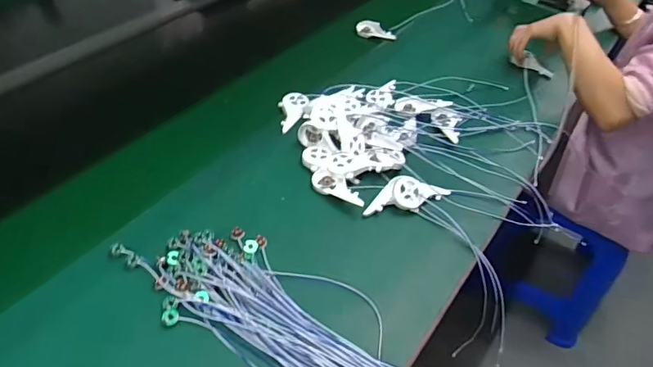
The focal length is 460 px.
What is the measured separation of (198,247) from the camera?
559 mm

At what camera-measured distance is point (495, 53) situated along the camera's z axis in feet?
3.067

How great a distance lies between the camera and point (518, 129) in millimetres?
783

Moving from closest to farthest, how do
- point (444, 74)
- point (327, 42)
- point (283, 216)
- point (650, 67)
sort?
1. point (283, 216)
2. point (650, 67)
3. point (444, 74)
4. point (327, 42)

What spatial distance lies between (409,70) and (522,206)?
353 millimetres

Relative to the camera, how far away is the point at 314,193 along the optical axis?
657 mm

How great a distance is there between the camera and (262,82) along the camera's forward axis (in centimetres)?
86.7

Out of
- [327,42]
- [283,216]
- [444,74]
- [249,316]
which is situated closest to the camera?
[249,316]

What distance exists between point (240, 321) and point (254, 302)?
2.7 cm

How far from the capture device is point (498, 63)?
91.9 centimetres

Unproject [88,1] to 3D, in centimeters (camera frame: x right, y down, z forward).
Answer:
(-69.4, -53.2, 134.0)

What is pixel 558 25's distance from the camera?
0.805m

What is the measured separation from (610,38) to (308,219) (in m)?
0.896

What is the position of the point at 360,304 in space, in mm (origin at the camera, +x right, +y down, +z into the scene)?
(41, 145, 551)

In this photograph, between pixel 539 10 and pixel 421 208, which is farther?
pixel 539 10

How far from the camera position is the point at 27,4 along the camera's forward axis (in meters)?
1.200

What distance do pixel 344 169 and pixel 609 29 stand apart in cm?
81.3

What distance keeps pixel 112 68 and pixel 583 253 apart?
4.576 ft

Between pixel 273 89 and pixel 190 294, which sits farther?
pixel 273 89

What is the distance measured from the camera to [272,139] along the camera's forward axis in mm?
739

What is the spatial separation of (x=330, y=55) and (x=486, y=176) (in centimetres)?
42.0

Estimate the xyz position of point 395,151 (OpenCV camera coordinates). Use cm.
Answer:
(10.5, -4.8, 69.7)

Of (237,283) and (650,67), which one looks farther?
(650,67)
